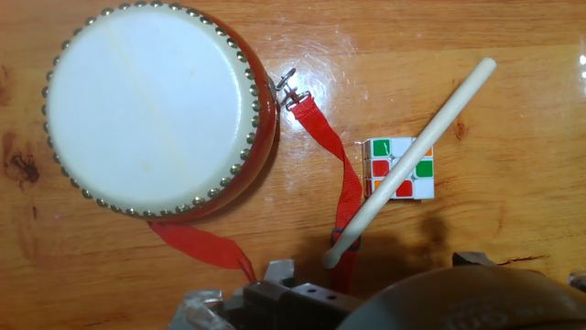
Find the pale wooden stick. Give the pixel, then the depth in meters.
x=413, y=157, 0.364 m
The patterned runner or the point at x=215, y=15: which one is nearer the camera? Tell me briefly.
There isn't a patterned runner in this view.
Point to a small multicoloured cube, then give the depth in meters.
x=381, y=168, 0.376 m
